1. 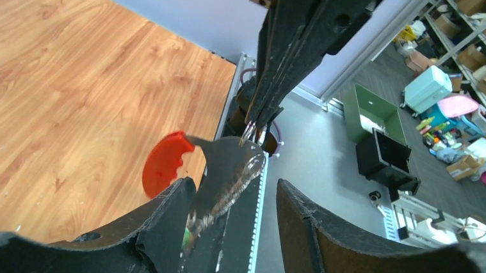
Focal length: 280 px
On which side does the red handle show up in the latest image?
left
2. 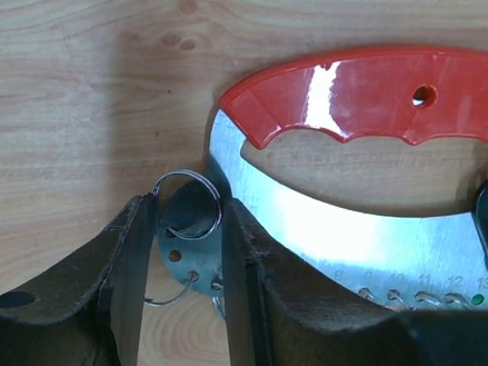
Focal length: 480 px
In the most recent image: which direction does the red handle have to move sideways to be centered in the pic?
left
